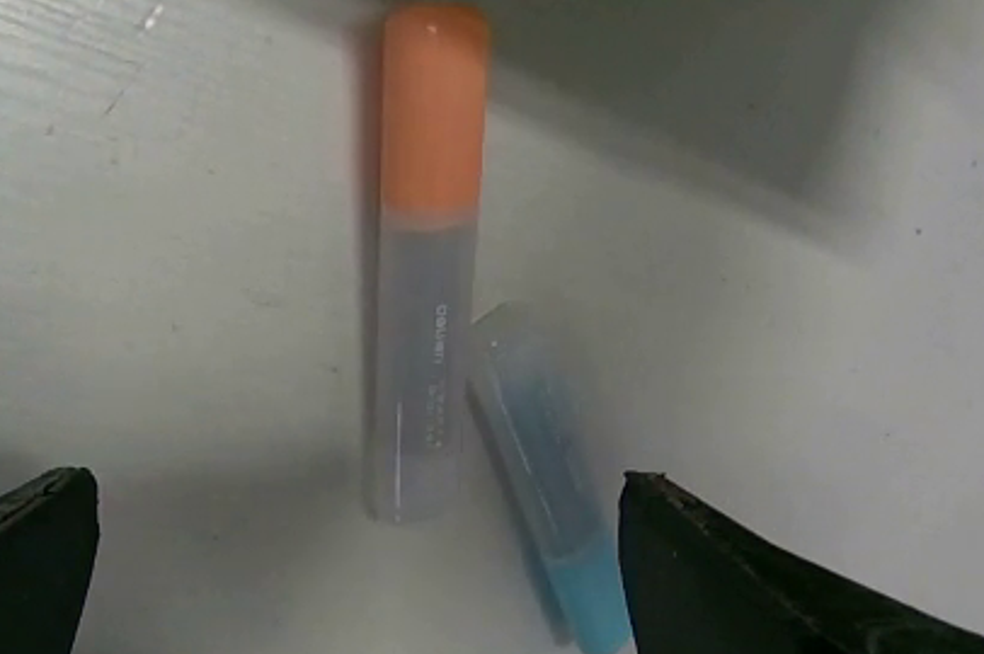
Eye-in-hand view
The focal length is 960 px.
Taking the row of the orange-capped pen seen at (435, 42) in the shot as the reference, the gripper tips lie below it.
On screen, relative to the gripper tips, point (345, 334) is higher.
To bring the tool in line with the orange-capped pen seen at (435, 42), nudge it right.
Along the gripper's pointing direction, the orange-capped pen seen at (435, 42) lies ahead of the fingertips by 94 millimetres.
